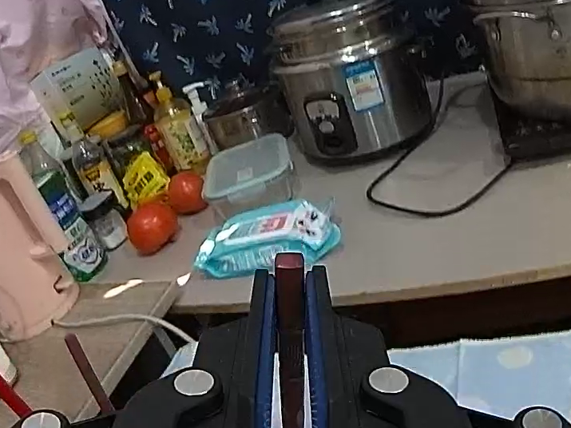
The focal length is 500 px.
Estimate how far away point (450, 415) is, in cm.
6.5
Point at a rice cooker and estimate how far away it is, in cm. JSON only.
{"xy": [357, 97], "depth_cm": 76.5}
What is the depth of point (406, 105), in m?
0.800
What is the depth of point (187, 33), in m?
1.150
